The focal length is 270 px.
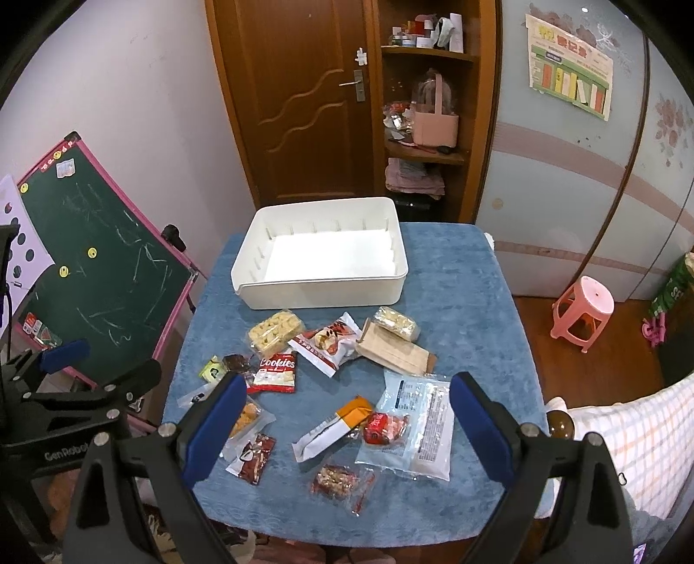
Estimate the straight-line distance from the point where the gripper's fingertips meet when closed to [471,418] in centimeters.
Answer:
6.3

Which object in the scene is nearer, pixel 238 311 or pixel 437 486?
pixel 437 486

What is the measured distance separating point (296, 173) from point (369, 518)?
5.647 feet

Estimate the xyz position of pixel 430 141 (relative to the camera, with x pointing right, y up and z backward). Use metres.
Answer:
(0.323, 0.611, -0.867)

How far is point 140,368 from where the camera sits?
0.375ft

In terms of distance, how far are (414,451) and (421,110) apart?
1.063 m

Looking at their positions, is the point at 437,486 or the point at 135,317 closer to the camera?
the point at 437,486

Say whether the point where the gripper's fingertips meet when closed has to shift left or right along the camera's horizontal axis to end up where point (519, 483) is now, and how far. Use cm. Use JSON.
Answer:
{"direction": "right", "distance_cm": 4.6}

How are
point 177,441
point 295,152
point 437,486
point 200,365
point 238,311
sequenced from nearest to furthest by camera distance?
point 177,441 → point 437,486 → point 200,365 → point 238,311 → point 295,152

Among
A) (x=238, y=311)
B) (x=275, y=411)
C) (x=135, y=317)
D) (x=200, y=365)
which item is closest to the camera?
(x=275, y=411)

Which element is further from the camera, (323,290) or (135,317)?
(135,317)

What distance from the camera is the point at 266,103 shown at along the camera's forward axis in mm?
1165

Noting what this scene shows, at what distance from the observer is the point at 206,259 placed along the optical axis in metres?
1.265

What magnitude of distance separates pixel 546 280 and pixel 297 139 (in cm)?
162.2

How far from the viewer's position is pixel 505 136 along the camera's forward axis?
2.143 ft

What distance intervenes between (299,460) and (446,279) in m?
0.418

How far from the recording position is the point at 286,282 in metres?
0.424

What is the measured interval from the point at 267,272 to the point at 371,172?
1.214 metres

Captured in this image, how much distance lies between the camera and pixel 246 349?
445 mm

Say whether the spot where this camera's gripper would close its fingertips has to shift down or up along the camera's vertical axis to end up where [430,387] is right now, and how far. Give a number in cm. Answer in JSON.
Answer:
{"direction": "down", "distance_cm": 8.7}

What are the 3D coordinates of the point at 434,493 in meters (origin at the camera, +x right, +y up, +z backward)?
(0.118, -0.264, -0.276)

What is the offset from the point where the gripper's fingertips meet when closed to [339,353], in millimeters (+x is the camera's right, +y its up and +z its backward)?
(-13, -45, -260)

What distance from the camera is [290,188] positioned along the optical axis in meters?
1.635

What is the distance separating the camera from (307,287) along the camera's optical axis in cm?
43.6

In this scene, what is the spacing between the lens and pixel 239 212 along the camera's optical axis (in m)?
1.541

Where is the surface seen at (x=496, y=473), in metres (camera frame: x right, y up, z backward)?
(0.050, -0.059, -0.065)

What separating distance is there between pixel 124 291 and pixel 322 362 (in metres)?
0.613
